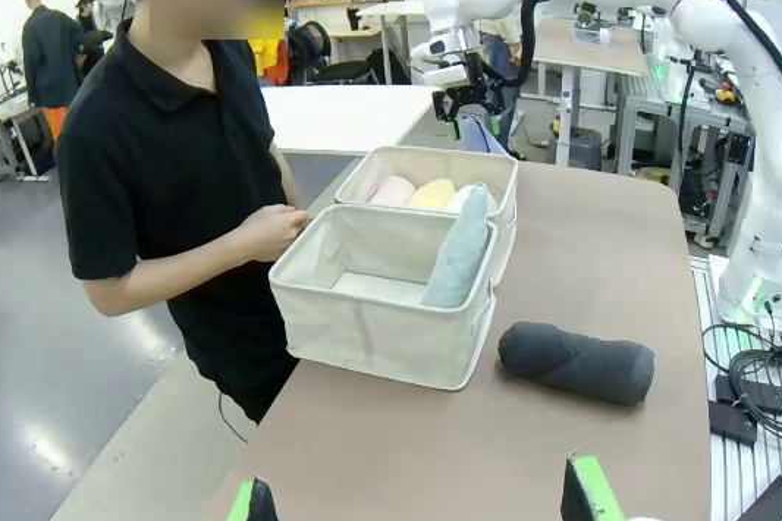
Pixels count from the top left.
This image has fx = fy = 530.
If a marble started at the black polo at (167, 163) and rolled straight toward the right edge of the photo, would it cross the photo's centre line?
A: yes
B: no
A: yes
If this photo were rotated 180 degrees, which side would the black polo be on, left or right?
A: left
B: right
B: right
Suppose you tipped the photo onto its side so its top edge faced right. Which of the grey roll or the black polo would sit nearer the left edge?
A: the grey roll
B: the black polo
A: the grey roll
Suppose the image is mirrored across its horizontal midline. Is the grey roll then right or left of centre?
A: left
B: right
B: right
